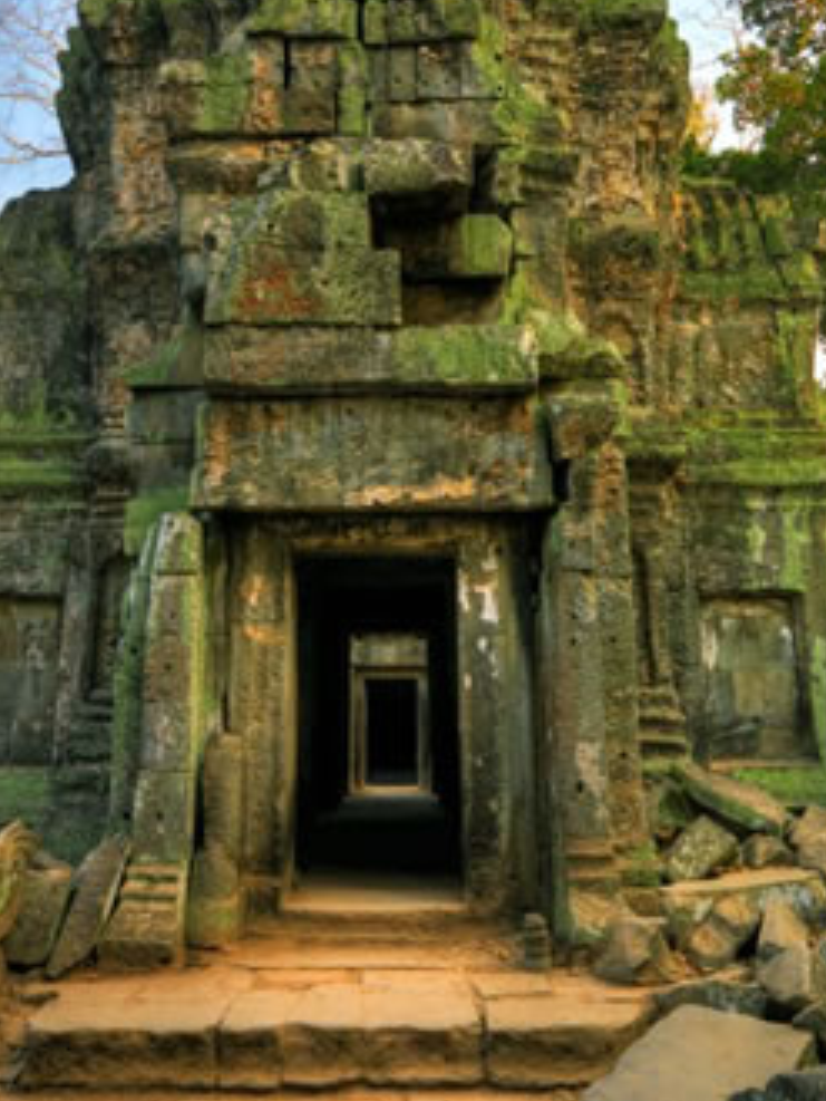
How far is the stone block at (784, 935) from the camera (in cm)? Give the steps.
Opposite edges: (770, 901), (770, 958)
Real size: about 24.5 cm
Apparent size = 958 - 901 = 57 px
Focal length: about 1170 px
Distance from the camera = focal length * real size / apparent size = 1170 * 24.5 / 57 = 502.9 cm
